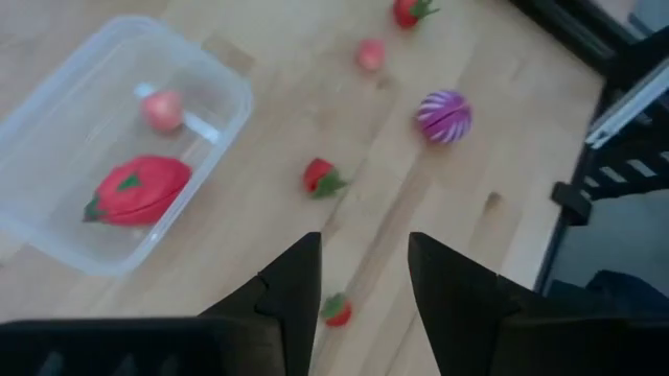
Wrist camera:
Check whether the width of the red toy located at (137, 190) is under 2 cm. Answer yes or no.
no
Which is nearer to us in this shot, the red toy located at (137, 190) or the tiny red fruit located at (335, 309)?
the red toy
